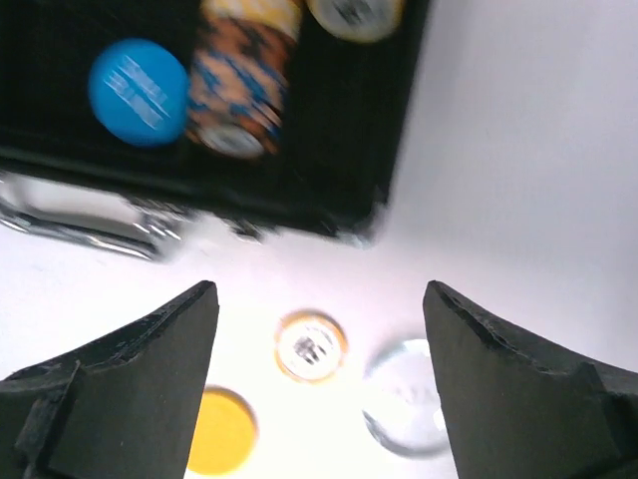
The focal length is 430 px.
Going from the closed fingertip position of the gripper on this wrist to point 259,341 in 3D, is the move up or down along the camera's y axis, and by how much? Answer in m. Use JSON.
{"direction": "down", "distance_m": 0.040}

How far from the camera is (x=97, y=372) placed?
0.238 feet

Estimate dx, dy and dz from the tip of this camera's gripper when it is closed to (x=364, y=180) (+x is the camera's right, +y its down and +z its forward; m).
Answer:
(0.020, -0.044, 0.050)

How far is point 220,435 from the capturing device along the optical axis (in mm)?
241

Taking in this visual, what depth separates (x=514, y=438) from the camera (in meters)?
0.080

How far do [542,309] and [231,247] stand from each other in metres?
0.170

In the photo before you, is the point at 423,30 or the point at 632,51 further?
the point at 632,51

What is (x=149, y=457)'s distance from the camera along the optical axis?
9.0cm

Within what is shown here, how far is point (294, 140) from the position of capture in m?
0.208

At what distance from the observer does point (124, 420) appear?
0.259 feet

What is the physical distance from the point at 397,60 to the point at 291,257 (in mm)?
110

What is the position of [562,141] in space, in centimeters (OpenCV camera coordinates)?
(12.4, -5.0, 21.5)

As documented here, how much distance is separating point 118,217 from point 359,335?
14.6 cm

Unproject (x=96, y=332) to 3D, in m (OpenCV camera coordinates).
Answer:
(-0.126, 0.053, 0.244)

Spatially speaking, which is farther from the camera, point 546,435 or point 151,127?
point 151,127

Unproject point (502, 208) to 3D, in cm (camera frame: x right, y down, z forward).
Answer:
(9.5, -1.6, 22.1)

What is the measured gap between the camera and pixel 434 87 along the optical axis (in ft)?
0.709

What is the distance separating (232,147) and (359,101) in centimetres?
6.5

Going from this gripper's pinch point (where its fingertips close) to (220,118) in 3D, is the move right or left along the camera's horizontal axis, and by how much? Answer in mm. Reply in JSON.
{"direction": "left", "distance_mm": 42}

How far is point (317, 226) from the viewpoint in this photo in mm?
189

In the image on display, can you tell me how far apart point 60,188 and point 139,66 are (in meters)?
0.082

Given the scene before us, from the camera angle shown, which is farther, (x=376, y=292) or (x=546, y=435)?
(x=376, y=292)

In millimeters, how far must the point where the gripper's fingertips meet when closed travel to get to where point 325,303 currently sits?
86

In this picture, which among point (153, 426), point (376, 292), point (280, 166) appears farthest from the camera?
point (376, 292)

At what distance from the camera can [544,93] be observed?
0.698 ft

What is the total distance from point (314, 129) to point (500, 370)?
155mm

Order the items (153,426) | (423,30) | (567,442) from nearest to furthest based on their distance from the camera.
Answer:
1. (567,442)
2. (153,426)
3. (423,30)
